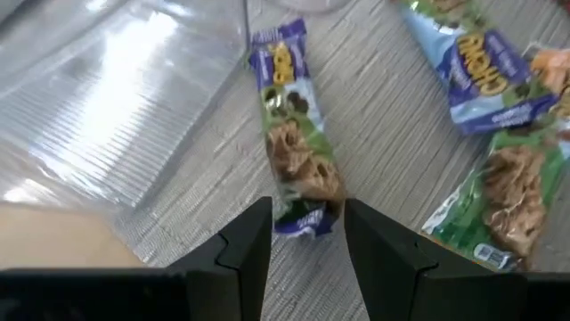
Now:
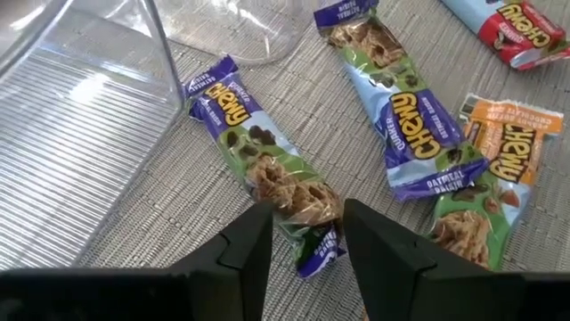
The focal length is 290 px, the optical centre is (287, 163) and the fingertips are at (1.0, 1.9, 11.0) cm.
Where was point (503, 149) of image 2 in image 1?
[564, 92]
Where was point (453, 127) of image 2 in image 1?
[521, 65]
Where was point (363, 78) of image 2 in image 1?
[426, 22]
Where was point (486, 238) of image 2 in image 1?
[540, 169]
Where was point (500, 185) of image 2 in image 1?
[559, 124]
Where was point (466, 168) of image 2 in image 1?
[534, 103]
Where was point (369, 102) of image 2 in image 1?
[430, 46]
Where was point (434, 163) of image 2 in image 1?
[500, 99]
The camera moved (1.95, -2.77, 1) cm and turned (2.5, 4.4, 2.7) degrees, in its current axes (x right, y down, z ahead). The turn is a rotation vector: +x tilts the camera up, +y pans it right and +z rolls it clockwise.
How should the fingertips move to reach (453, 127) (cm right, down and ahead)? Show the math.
Same point in image 1: (521, 65)
Lens distortion: small
Corrected for the turn = (521, 65) rotated by (-2.5, -4.4, -2.7) degrees = (479, 74)
Parallax in y = 74 − 127 = -53 px
Pixels from centre = 74 − 163 = -89 px
Depth = (focal length × move down − pixels from centre × move ahead) ÷ parallax = (290 × (-2.77) − (-89) × 1) ÷ (-53) = (-803.3 − (-89)) ÷ (-53) = -714.3 ÷ (-53) = 13.5 cm
Right of the camera ≈ 7.9 cm
Down from the camera ≈ -1.7 cm
Offset = (right, down, depth) − fingertips = (7.9, -1.7, 13.5) − (1.0, 1.9, 11.0) = (6.9, -3.6, 2.5) cm
Between the fingers? no
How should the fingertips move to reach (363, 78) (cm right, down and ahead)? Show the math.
Same point in image 1: (426, 22)
Lens distortion: small
Corrected for the turn = (426, 22) rotated by (-2.5, -4.4, -2.7) degrees = (391, 36)
Parallax in y = 36 − 78 = -42 px
Pixels from centre = 36 − 163 = -127 px
Depth = (focal length × move down − pixels from centre × move ahead) ÷ parallax = (290 × (-2.77) − (-127) × 1) ÷ (-42) = (-803.3 − (-127)) ÷ (-42) = -676.3 ÷ (-42) = 16.1 cm
Right of the camera = (x − centre x) × depth ÷ focal length = (363 − 287) × 16.1 ÷ 290 = 4.2 cm
Down from the camera = (y − centre y) × depth ÷ focal length = (78 − 163) × 16.1 ÷ 290 = -4.7 cm
Offset = (right, down, depth) − fingertips = (4.2, -4.7, 16.1) − (1.0, 1.9, 11.0) = (3.2, -6.6, 5.1) cm
Between the fingers? no
